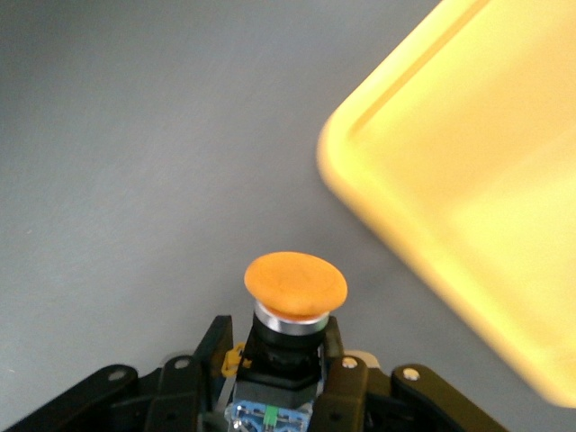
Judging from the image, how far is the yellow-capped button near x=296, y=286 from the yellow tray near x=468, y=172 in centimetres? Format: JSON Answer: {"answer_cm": 18.6}
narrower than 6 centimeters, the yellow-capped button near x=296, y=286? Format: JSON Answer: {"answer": true}
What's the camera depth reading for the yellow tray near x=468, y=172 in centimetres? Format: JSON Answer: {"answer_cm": 25.1}
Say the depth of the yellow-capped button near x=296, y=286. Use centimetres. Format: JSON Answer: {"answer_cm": 12.7}
